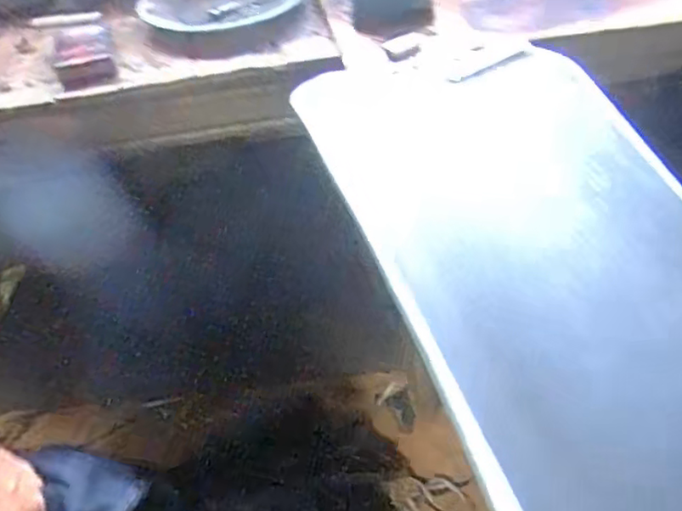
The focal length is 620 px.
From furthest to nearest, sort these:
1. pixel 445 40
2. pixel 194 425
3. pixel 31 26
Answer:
1. pixel 194 425
2. pixel 31 26
3. pixel 445 40

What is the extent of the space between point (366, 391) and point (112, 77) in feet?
2.731

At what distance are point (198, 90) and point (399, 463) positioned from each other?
81.4cm

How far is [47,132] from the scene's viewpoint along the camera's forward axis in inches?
27.31

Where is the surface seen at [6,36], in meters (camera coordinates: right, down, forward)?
(-0.386, -0.255, 0.732)

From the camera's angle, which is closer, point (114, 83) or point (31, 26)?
point (114, 83)

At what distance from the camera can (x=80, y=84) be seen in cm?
63.2

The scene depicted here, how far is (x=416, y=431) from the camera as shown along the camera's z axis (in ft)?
3.958

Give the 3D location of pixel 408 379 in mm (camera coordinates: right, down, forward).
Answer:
(139, 247, 1253)

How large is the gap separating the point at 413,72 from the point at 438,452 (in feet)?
2.614

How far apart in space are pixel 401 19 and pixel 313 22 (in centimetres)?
11.4

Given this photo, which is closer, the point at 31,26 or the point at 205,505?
the point at 31,26

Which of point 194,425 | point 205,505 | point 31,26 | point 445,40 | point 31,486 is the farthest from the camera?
point 194,425

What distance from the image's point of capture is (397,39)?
0.607m

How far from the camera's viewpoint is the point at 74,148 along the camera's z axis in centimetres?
71.0

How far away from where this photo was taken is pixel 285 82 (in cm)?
63.9

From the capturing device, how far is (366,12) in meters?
0.668

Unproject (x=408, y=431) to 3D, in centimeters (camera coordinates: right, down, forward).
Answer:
(13.5, 33.8, 120.6)

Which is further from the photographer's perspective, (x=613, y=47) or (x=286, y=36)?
(x=613, y=47)

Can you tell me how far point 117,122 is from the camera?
0.687 m

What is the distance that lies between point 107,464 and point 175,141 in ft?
1.145

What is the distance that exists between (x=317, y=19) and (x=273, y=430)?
872 mm

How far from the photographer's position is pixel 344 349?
1302mm
